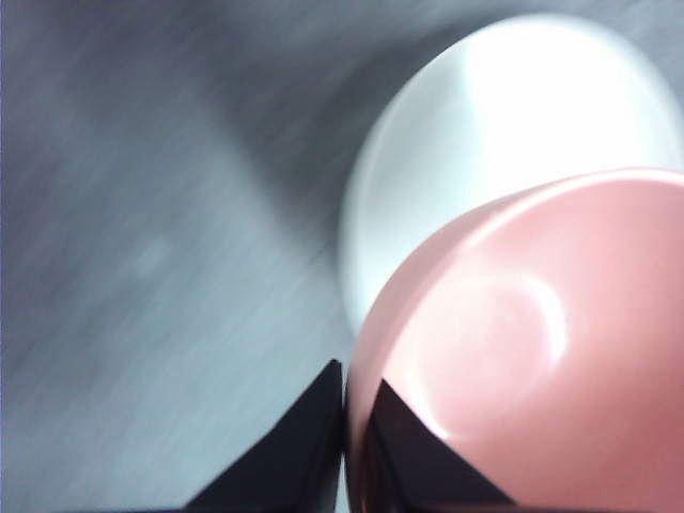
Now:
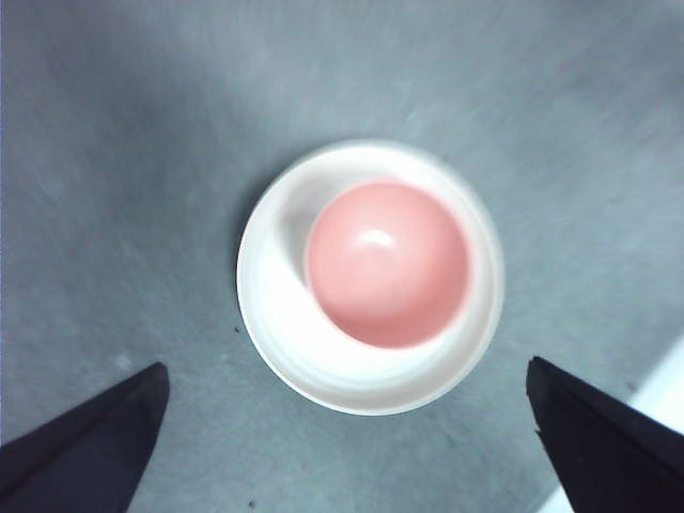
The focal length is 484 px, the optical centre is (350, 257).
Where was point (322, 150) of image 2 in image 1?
[490, 24]
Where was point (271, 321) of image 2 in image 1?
[362, 265]
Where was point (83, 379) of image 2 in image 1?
[69, 285]
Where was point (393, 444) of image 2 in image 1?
hidden
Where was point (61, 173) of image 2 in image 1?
out of view
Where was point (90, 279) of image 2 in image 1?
[102, 130]
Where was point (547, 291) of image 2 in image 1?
out of view
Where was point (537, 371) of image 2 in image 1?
on the gripper
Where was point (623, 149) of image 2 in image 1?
out of view
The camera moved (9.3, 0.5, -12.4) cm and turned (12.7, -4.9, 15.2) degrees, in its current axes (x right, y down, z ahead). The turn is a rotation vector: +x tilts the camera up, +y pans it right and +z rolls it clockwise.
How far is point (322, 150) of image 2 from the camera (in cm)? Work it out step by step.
In image 1: (490, 24)
Lens distortion: small
With the camera's turn undone = (490, 24) rotated by (-12.7, 4.9, -15.2) degrees = (473, 109)
Disparity in x = 473 - 322 = 151 px
Pixels from centre = 473 - 350 = 123 px
Depth = (focal length · move right - pixels from centre · move ahead) / disparity = (484 · 9.3 - 123 · (-12.4)) / 151 = (4501.2 - (-1525.2)) / 151 = 6026.4 / 151 = 39.9 cm
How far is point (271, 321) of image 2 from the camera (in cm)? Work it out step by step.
In image 1: (362, 265)
Lens distortion: small
With the camera's turn undone = (362, 265) rotated by (-12.7, 4.9, -15.2) degrees = (420, 364)
Disparity in x = 420 - 271 = 149 px
Pixels from centre = 420 - 350 = 70 px
Depth = (focal length · move right - pixels from centre · move ahead) / disparity = (484 · 9.3 - 70 · (-12.4)) / 149 = (4501.2 - (-868)) / 149 = 5369.2 / 149 = 36.0 cm
